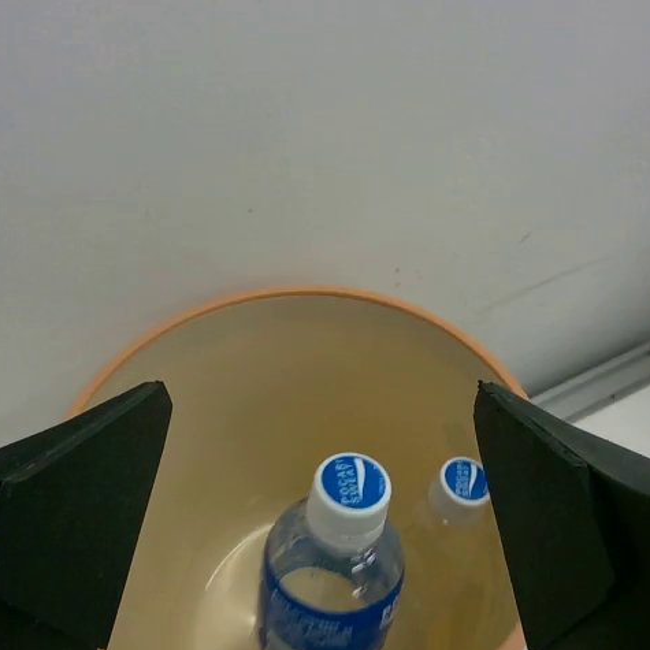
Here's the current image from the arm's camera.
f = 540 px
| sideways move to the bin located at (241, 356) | 2.1 inches left |
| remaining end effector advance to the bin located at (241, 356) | 4.7 inches |
